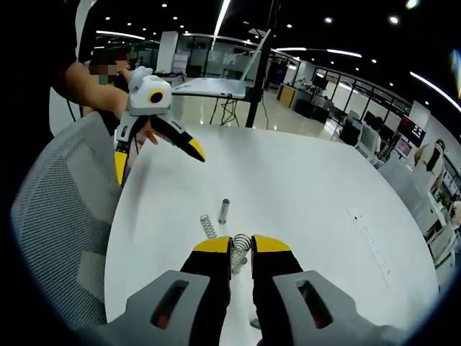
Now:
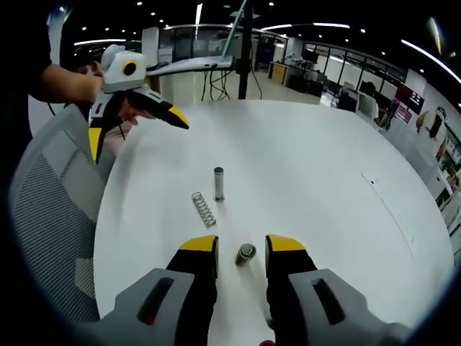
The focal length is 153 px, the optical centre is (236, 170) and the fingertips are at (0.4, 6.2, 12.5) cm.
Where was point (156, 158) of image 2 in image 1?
[170, 180]
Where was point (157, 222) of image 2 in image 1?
[168, 236]
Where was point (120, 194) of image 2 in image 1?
[134, 208]
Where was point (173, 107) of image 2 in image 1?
[192, 139]
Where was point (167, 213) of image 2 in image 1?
[177, 229]
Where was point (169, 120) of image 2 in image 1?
[188, 150]
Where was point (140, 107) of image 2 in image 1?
[162, 132]
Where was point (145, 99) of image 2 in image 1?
[167, 127]
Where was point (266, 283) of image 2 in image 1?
[252, 284]
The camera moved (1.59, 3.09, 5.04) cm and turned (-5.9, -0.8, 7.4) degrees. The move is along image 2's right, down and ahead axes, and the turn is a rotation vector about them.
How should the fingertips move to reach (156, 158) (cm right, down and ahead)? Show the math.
Match in image 1: (170, 180)
Lens distortion: too large to triangulate
Depth by eye ≈ 27.8 cm
Right of the camera ≈ -16.1 cm
Down from the camera ≈ -2.4 cm
Offset = (right, down, depth) - fingertips = (-16.1, -2.4, 27.8) - (0.4, 6.2, 12.5) = (-16.5, -8.6, 15.3) cm
Between the fingers? no
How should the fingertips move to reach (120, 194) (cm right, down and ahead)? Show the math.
Match in image 1: (134, 208)
Lens distortion: too large to triangulate
Depth by eye ≈ 20.5 cm
Right of the camera ≈ -19.9 cm
Down from the camera ≈ 4.2 cm
Offset = (right, down, depth) - fingertips = (-19.9, 4.2, 20.5) - (0.4, 6.2, 12.5) = (-20.3, -2.0, 8.0) cm
Between the fingers? no
